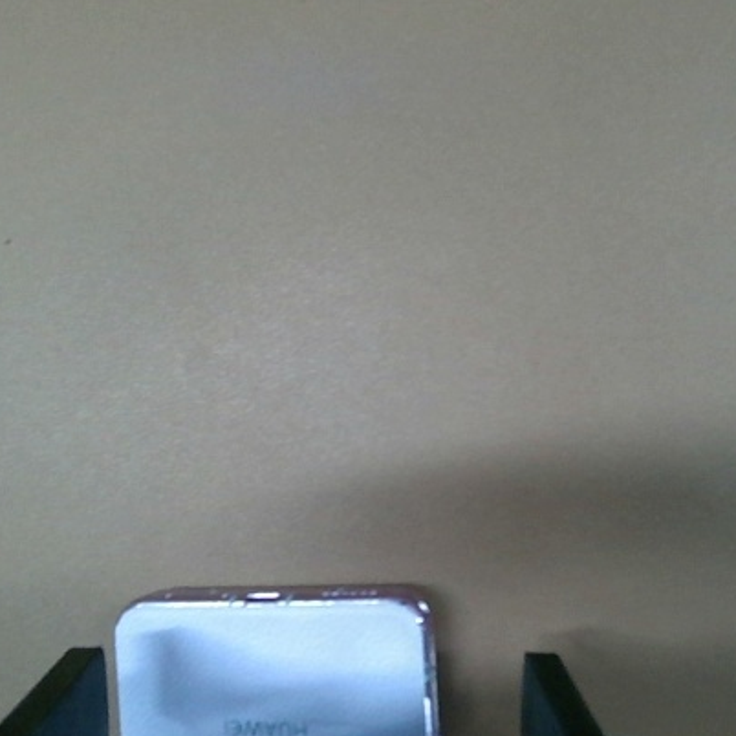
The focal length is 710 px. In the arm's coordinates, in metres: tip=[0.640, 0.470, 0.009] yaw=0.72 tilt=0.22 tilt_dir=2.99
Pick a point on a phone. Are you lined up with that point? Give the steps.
Phone: pixel (277, 722)
Going straight down, the gripper lands at: (322, 670)
Gap right in the image ≈ -0.011 m
Gap up in the image ≈ -0.011 m
Image right, in the arm's axes = (cos(yaw), sin(yaw)) = (cos(0.72), sin(0.72)) = (0.752, 0.659)
Image up, in the arm's axes = (-sin(yaw), cos(yaw)) = (-0.659, 0.752)
Move = gap right · image right + gap up · image up = -0.011 · (0.752, 0.659) + (-0.011) · (-0.659, 0.752) = (-0.001, -0.016) m
New position = tip + move = (0.640, 0.470) + (-0.001, -0.016) = (0.639, 0.454) m
Length of the move = √((-0.001)² + (-0.016)²) = 0.016 m
Lined up (within 0.02 m)? 0.016 < 0.02, so yes
